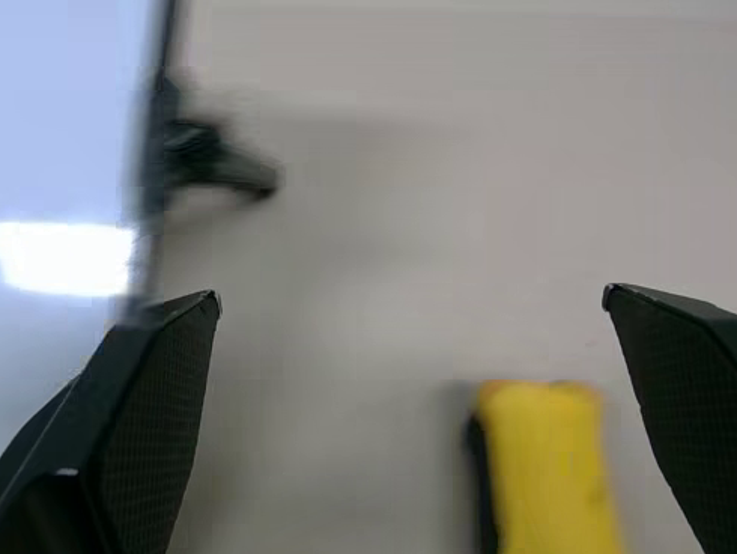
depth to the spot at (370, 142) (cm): 31.6
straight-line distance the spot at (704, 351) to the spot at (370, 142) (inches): 10.1
